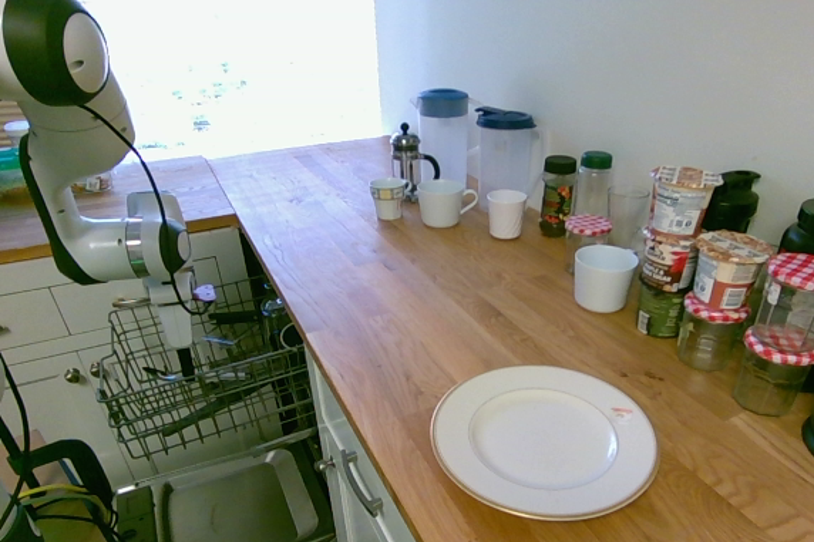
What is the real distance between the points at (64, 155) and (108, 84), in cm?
10.6
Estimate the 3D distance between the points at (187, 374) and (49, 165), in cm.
46.3
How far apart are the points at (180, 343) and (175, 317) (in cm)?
4.5
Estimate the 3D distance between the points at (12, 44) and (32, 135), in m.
0.234
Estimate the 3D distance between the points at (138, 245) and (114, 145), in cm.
19.1
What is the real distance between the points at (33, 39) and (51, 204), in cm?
33.2
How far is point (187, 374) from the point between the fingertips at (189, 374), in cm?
1.1
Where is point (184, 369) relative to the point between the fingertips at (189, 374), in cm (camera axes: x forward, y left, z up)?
-1.9, 0.1, 1.2
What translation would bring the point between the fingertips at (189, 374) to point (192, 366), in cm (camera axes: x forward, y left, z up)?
-1.5, -1.3, 1.7
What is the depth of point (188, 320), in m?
0.934
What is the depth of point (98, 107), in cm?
63.6
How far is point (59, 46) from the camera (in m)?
0.486
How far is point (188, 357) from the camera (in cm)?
103.3
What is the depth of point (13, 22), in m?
0.467
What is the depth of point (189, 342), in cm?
94.5
